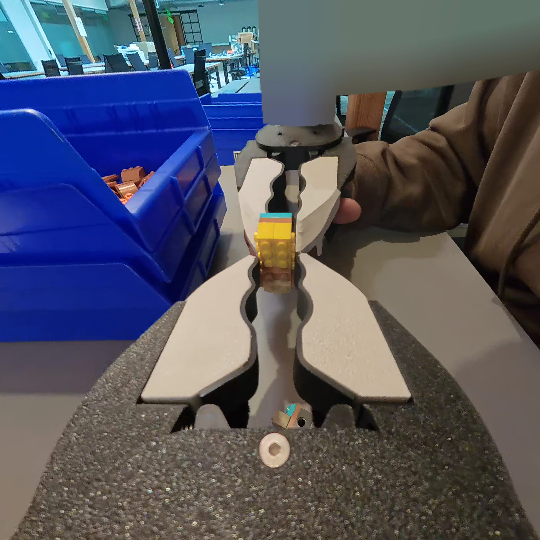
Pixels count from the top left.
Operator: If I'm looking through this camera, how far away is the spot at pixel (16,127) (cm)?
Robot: 10.9 cm from the camera.
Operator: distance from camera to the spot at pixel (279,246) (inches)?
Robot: It's about 4.7 in away.
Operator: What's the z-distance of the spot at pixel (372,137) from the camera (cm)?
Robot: I'd say 148.4 cm.
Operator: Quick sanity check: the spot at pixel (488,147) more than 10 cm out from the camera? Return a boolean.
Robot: true
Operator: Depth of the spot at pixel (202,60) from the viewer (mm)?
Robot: Its depth is about 3554 mm.
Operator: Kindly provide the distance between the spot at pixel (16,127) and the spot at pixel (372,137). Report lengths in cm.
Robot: They're about 169.8 cm apart.
